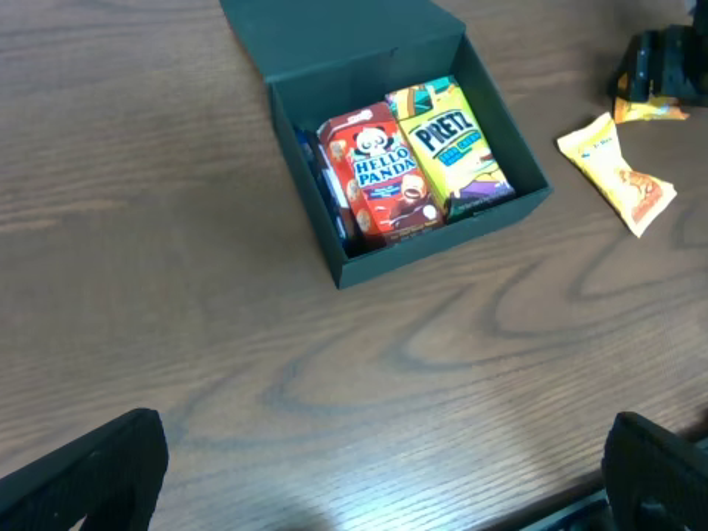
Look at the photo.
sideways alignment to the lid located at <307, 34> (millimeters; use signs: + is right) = -70
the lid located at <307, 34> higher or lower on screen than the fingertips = higher
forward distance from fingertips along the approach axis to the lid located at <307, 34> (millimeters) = 432
